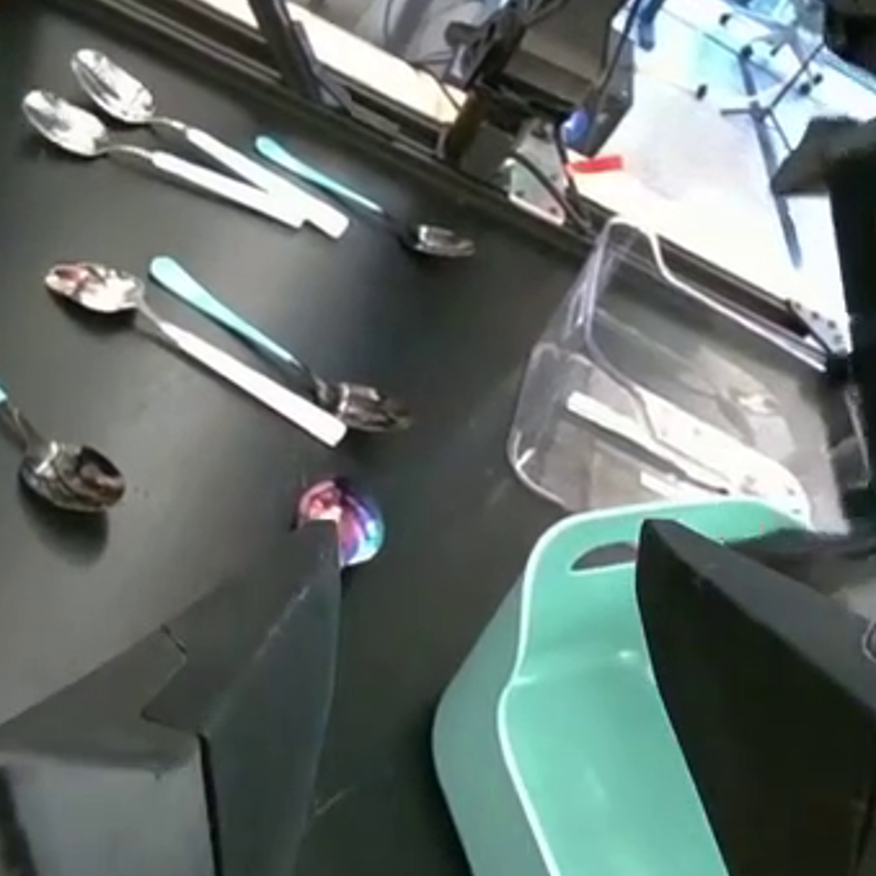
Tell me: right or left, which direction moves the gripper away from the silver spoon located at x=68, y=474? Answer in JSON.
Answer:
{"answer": "right"}
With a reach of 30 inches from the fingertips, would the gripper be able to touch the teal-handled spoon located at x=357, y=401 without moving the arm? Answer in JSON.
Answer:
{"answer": true}
